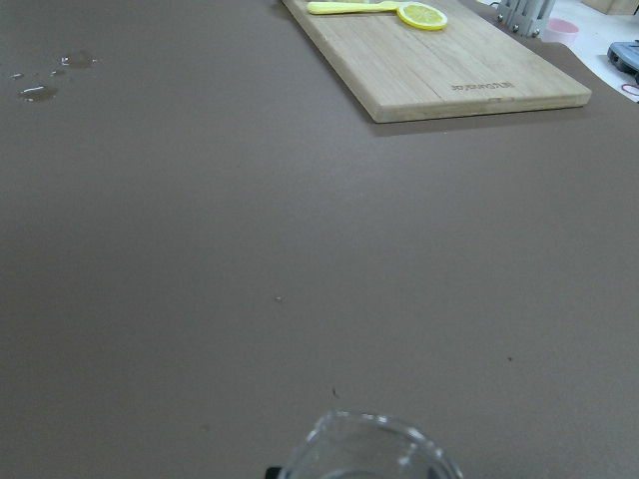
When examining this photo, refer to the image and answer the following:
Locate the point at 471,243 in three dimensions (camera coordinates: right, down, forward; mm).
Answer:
(99, 4, 302)

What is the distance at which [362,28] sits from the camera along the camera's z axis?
1.693 feet

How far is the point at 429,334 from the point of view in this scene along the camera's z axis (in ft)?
0.808

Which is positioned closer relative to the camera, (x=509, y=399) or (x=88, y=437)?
(x=88, y=437)

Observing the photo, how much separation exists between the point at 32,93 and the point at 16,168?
0.104 m

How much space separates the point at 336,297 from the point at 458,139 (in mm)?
215

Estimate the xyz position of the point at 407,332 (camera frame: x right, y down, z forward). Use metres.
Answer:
(0.046, 0.050, 0.246)

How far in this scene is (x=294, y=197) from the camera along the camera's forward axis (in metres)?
0.316

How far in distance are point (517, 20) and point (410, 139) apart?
33.0 cm

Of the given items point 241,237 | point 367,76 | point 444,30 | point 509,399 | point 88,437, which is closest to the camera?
point 88,437

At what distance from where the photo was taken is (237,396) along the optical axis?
8.25 inches

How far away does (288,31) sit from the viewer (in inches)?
20.94

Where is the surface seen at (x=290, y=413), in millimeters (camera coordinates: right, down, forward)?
(-14, 79, 206)

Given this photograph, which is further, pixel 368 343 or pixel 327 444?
pixel 368 343

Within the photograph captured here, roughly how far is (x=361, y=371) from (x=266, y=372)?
47mm

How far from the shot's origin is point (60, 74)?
1.322 feet

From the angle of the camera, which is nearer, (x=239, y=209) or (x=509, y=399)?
(x=509, y=399)

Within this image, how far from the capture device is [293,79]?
44.5cm

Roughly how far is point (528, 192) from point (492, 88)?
0.455ft

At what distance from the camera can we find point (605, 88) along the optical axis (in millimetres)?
514

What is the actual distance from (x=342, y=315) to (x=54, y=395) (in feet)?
0.458

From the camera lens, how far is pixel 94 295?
0.240m

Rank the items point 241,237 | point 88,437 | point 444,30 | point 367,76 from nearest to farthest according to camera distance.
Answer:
point 88,437 → point 241,237 → point 367,76 → point 444,30
